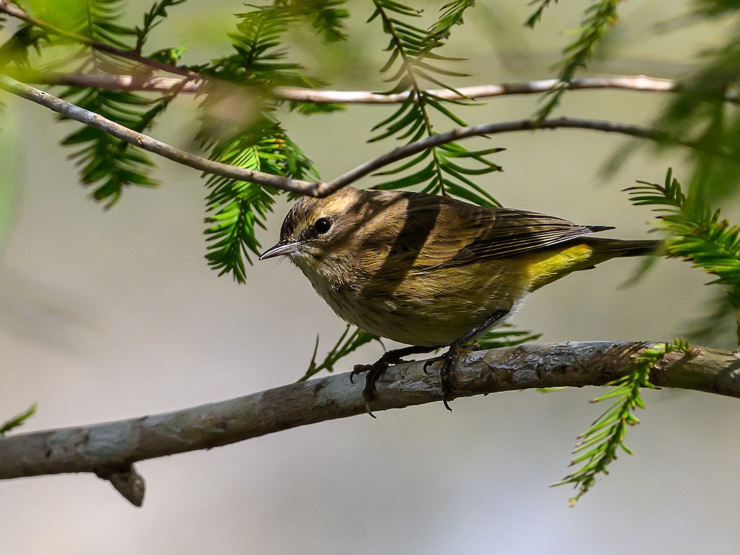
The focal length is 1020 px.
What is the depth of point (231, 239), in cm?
24.5
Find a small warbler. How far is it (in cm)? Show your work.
Pixel: (431, 264)
Edge pixels: (259, 258), (656, 246)
Apparent span = √((656 - 259)² + (258 - 246)²) = 397 px
True span ≈ 12.5 cm
Depth = focal length × true span / apparent span = 1020 × 12.5 / 397 = 32.1 cm
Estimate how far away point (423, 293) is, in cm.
30.8
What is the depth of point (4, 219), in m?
0.154
